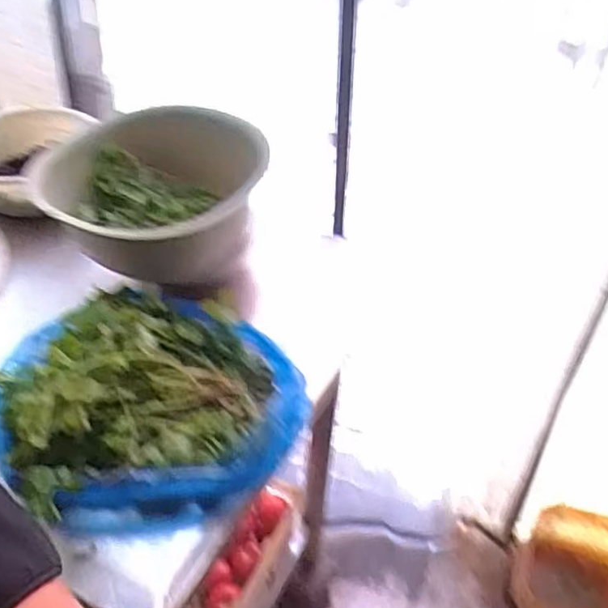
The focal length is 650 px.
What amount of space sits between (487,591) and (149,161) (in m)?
1.225

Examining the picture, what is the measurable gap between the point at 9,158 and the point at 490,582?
133.9 cm

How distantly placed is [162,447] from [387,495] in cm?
114.0

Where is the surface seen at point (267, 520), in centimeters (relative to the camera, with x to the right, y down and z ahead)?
(-6.3, 37.2, 111.6)

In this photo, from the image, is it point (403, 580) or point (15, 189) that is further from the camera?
point (403, 580)

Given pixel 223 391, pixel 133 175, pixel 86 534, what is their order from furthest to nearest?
pixel 133 175, pixel 223 391, pixel 86 534

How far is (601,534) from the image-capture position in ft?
4.777

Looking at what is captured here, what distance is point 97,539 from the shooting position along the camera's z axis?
1.884ft

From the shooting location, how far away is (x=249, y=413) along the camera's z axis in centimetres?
64.2

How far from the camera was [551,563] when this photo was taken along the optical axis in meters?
1.529

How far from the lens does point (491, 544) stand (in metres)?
1.548

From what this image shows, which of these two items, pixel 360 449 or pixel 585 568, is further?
pixel 360 449

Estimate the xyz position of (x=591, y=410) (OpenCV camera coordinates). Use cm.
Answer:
(56.7, 21.0, 129.9)

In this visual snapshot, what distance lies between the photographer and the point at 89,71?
1178 mm

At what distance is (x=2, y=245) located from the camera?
907mm

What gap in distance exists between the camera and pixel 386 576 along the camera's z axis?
58.30 inches

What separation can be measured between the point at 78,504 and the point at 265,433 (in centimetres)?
18.2

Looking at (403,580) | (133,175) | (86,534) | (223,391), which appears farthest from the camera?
(403,580)

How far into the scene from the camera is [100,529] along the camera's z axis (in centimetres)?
59.6

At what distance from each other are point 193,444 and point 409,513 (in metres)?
1.120

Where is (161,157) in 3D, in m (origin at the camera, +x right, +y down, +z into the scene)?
(-0.186, -0.190, 0.838)

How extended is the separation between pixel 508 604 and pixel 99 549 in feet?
3.921

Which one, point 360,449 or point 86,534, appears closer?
point 86,534
